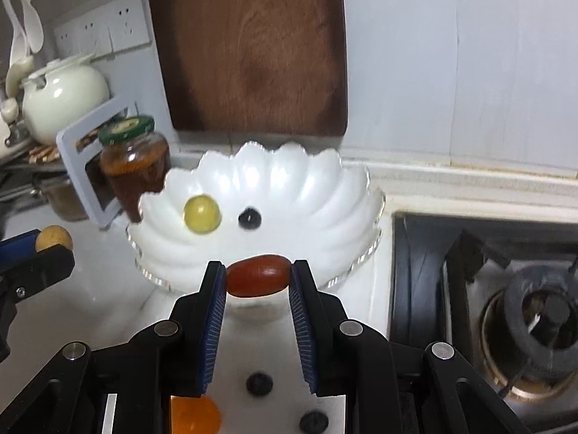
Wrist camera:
The reddish-brown oblong date at column 262, row 274 lies at roughly 118 mm from the camera.
Edge to edge, the green fruit at column 203, row 217 spans 47 mm.
